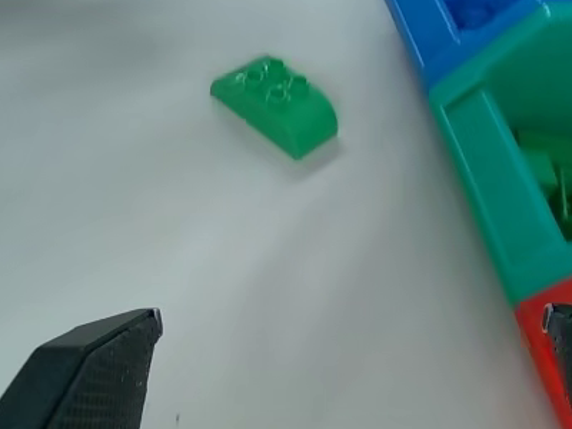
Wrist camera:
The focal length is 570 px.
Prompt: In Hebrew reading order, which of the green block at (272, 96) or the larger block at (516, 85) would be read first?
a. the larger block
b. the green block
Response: a

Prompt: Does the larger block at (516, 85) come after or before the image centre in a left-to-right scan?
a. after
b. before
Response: a

